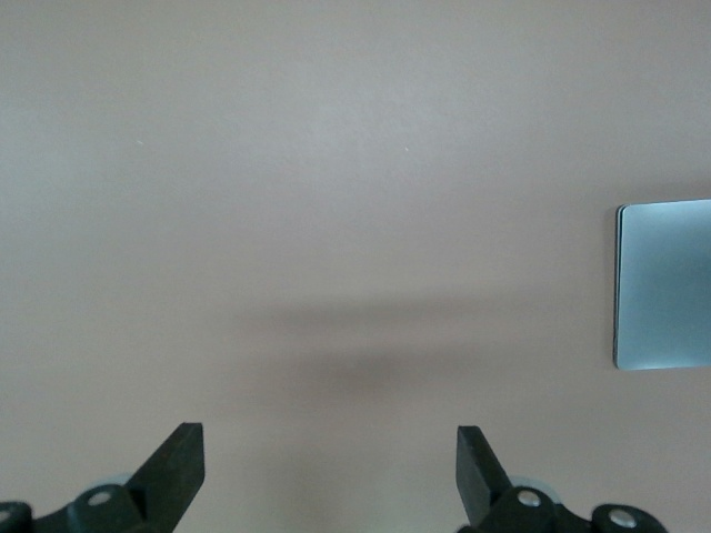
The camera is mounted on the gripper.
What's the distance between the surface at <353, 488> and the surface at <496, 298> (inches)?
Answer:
12.8 in.
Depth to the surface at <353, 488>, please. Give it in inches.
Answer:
23.3 in.
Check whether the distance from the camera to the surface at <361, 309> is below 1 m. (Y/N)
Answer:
Y.
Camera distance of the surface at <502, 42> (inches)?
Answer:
19.5 in.
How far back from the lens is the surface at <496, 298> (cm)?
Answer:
54.3 cm.
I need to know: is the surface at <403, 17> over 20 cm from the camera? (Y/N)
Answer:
Y.
